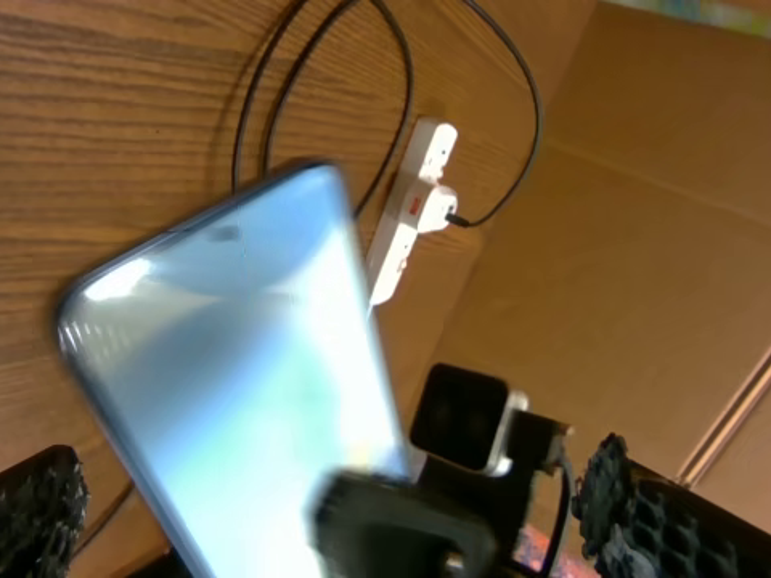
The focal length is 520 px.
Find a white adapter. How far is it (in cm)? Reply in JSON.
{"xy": [421, 201], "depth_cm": 51.1}
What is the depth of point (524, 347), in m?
0.892
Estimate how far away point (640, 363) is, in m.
0.791
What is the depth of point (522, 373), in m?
0.897
